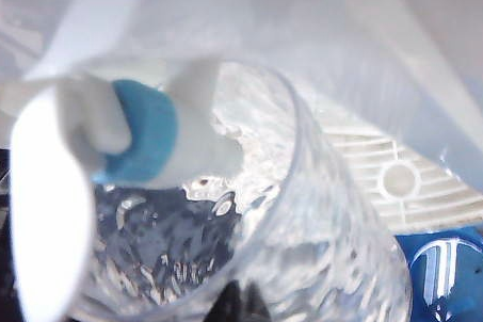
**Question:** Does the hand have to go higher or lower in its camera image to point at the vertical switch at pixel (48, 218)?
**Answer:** up

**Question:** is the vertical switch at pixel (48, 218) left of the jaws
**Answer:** Yes

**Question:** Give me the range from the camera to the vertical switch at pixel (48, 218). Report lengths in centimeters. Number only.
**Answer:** 7.9

